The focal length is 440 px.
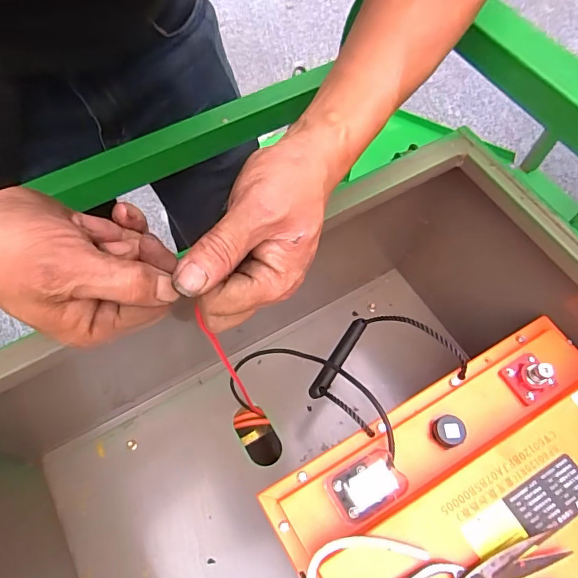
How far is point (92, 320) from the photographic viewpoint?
0.725ft

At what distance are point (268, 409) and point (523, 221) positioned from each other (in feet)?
1.143

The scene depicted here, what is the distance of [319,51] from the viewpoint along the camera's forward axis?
5.827 ft

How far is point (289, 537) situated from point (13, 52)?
0.452 meters

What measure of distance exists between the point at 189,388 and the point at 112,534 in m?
0.187

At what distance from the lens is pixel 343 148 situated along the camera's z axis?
0.883ft

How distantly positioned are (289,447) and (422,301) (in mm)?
274

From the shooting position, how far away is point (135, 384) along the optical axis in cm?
54.6

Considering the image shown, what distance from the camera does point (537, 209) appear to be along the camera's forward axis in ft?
1.272

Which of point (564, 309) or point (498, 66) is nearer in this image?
point (498, 66)

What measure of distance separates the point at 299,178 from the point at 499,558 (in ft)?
0.874

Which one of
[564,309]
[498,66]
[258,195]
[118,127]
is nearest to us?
[258,195]

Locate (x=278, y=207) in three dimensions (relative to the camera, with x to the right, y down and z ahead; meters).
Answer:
(-0.006, -0.040, 0.225)

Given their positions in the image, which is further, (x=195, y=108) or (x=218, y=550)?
(x=195, y=108)

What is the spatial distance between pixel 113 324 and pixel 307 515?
215mm

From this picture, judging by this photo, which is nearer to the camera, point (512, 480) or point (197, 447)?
point (512, 480)

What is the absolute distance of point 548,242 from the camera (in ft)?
1.256

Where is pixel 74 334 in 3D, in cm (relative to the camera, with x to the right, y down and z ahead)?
(-11.2, 2.4, 22.0)

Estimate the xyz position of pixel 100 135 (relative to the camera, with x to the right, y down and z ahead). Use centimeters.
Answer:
(-21.6, -17.3, 50.2)

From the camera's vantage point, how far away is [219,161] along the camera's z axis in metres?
0.598

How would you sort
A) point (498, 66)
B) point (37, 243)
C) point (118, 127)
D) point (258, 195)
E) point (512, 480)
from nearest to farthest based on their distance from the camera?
point (37, 243)
point (258, 195)
point (512, 480)
point (498, 66)
point (118, 127)

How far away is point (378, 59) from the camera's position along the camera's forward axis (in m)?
0.286

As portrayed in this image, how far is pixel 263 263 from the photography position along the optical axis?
0.812 feet
